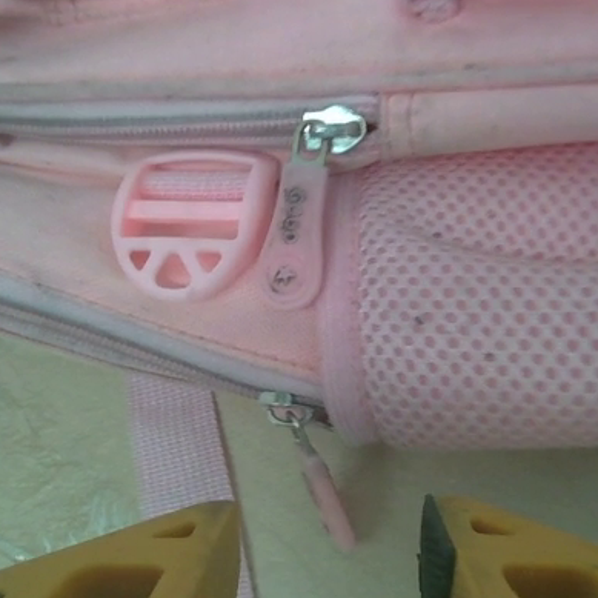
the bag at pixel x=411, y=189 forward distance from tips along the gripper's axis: 2.4 inches
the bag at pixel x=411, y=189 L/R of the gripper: Right
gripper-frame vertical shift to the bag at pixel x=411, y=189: 1.4 inches up
